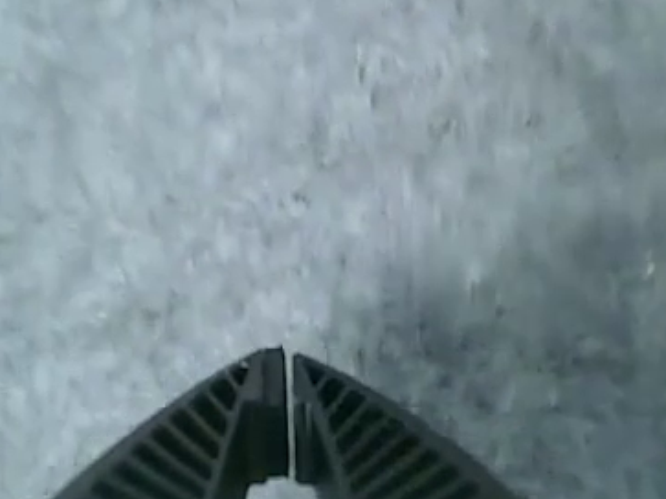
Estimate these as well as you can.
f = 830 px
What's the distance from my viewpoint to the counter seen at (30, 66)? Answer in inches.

8.0 inches.

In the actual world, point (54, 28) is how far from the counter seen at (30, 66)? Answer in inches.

0.5 inches.

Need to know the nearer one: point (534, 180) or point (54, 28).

Point (534, 180).

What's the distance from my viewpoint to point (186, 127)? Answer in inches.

7.6 inches.

